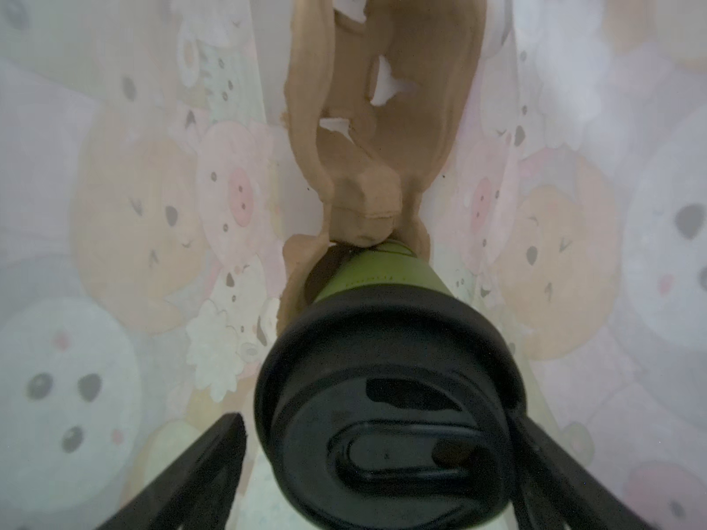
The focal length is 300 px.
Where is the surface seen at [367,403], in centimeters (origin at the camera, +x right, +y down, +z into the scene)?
(0.4, 3.1, 7.1)

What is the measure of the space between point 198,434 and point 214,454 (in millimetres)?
75

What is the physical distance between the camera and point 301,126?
10.3 cm

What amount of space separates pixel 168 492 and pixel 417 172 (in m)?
0.145

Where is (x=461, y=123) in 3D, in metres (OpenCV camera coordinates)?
(0.064, -0.078, 0.171)

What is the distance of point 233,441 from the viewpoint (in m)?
0.094

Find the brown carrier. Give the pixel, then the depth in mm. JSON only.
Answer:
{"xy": [386, 138], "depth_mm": 163}

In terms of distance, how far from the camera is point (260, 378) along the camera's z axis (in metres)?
0.082

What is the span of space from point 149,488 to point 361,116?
160 mm

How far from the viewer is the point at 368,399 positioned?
0.231 ft

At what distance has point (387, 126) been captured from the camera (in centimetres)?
16.3

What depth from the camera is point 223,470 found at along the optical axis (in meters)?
0.087

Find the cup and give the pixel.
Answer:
(382,285)

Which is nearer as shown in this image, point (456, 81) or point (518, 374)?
point (518, 374)

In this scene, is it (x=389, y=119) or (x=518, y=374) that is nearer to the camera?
(x=518, y=374)

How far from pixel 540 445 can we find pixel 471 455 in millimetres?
17

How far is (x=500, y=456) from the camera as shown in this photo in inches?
2.88

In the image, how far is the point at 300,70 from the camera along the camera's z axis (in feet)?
0.308
